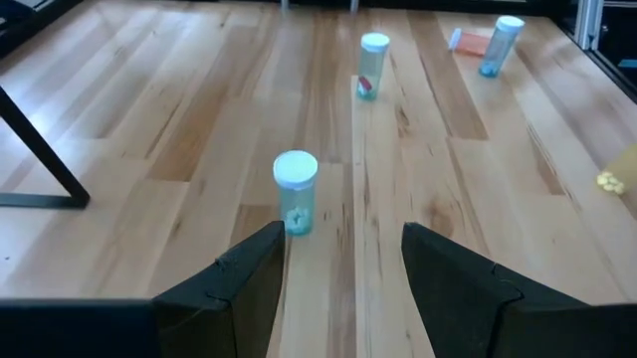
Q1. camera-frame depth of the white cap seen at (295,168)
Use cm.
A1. Roughly 19.0 cm.

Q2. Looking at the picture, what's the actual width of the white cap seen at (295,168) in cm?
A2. 2.6 cm, roughly.

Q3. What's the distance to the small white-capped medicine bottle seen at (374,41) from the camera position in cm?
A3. 29.9 cm, roughly.

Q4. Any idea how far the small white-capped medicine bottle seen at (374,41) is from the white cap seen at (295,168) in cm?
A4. 17.7 cm

